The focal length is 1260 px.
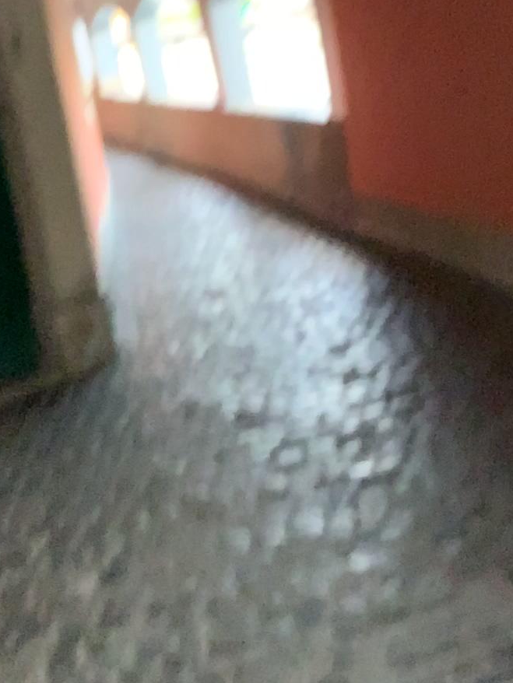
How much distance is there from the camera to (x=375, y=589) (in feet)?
9.93

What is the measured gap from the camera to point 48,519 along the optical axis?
3.86 meters

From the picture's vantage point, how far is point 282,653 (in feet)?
9.27

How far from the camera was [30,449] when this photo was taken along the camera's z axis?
14.8 ft

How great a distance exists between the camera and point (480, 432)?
3.90 m

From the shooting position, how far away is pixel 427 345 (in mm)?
4763

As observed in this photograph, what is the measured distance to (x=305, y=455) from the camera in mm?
4007
